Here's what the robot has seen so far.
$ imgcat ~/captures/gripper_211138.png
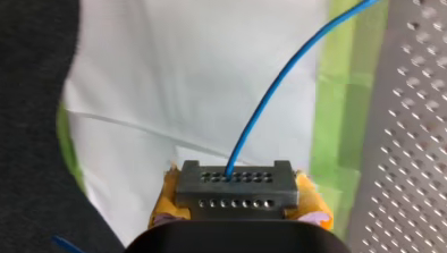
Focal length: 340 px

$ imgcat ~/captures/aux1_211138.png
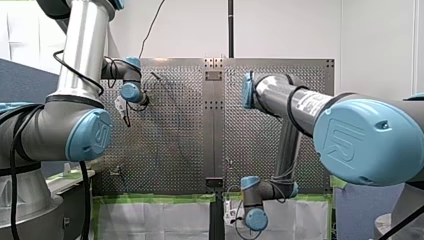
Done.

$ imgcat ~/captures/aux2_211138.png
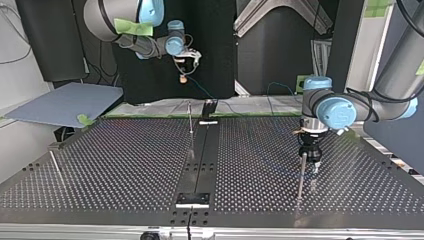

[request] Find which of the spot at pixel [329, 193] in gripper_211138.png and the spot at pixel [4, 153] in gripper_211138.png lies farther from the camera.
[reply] the spot at pixel [4, 153] in gripper_211138.png
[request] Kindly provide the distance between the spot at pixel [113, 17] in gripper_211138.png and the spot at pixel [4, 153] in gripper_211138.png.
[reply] roughly 230 mm
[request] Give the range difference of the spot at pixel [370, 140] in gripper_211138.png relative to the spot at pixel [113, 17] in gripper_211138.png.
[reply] roughly -89 mm
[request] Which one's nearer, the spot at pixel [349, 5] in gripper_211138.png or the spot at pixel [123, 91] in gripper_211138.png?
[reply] the spot at pixel [349, 5] in gripper_211138.png
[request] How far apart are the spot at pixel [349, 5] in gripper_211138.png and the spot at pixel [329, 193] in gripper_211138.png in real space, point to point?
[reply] roughly 198 mm
